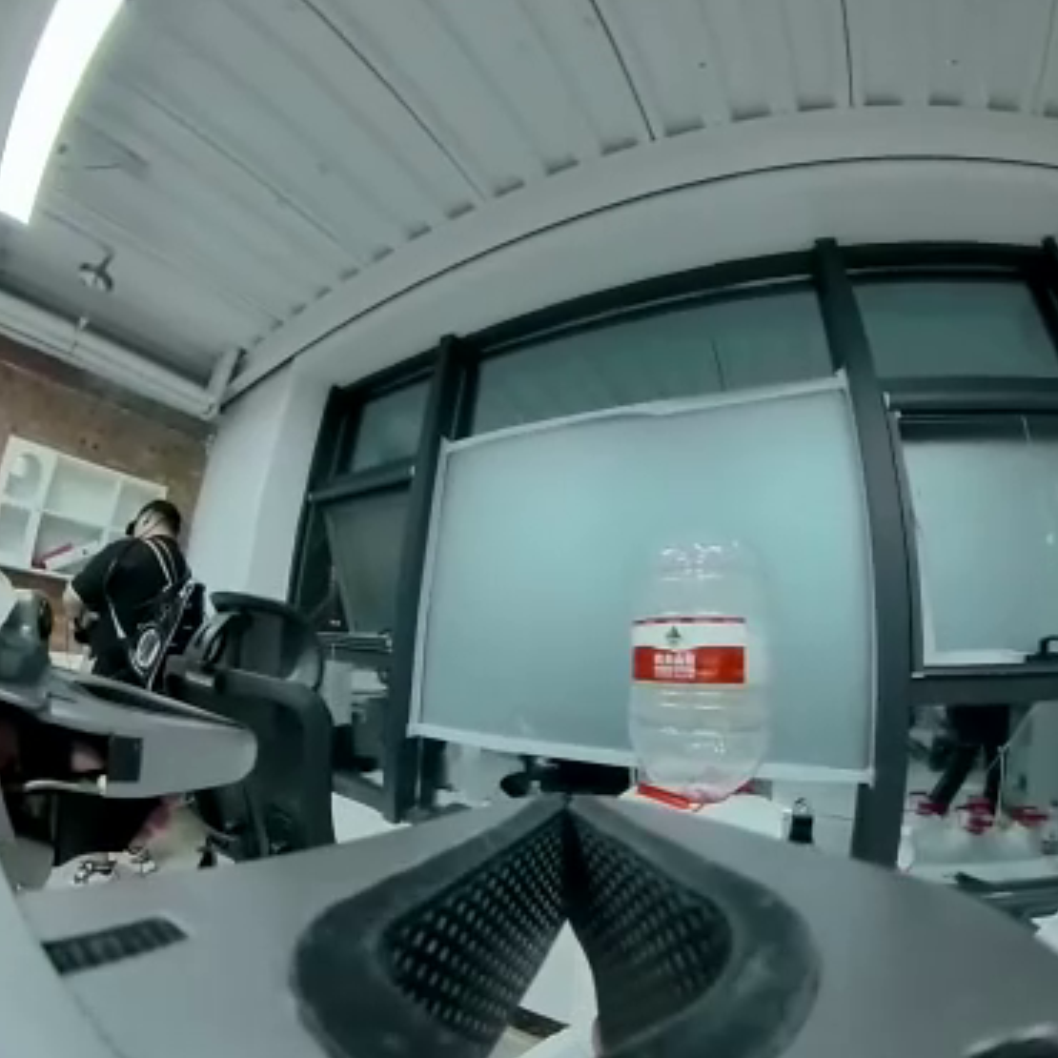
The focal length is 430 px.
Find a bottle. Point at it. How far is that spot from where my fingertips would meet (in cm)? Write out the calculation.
Where the fingertips would meet: at (545, 777), depth ~ 10.7 cm
Bottle: at (701, 661), depth ~ 60.7 cm
Ahead = object depth - fingertip depth = 60.7 - 10.7 = 50.0 cm
Right of the fingertips ~ 19.5 cm
Down from the fingertips ~ 7.5 cm
Distance = sqrt(ahead**2 + right**2 + down**2) = sqrt(50.0**2 + 19.5**2 + 7.5**2) = 54.2 cm
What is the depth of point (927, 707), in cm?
89.1
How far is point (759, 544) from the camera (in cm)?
120.4
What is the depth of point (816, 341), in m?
1.278
